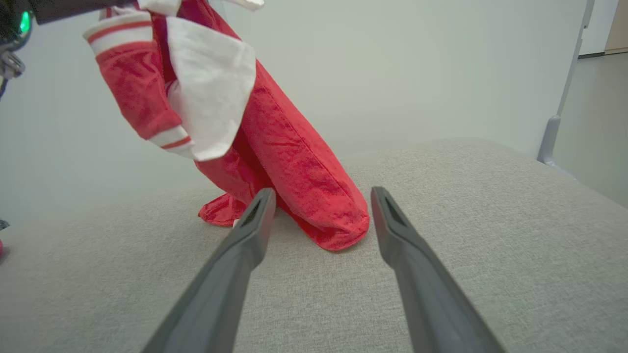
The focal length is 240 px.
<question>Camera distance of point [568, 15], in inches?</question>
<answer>23.9 inches.</answer>
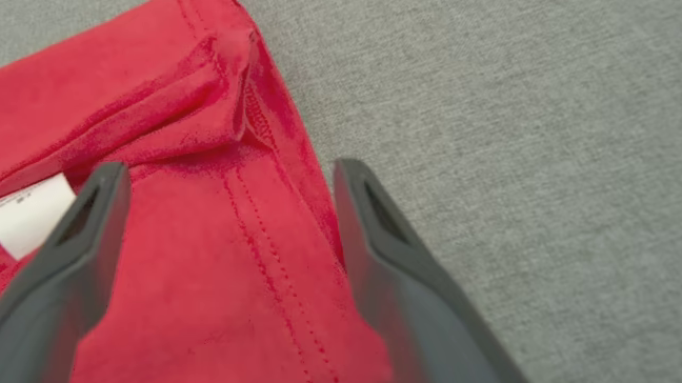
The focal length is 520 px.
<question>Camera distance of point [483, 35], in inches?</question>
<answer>6.9 inches.</answer>
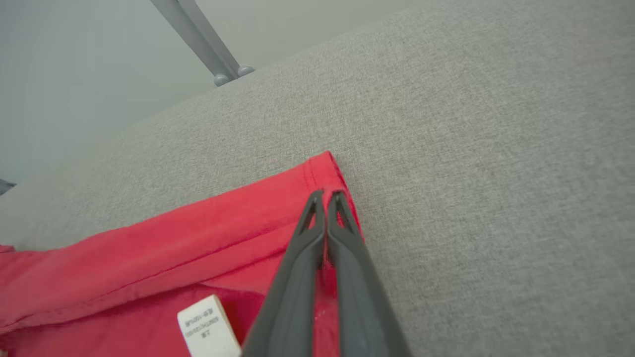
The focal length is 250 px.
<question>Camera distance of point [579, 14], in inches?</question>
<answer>6.8 inches.</answer>
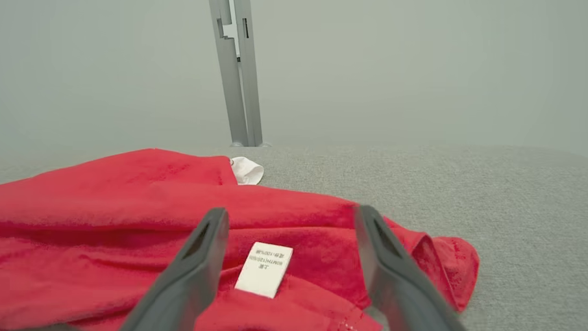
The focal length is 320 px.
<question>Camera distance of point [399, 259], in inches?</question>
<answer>3.2 inches.</answer>
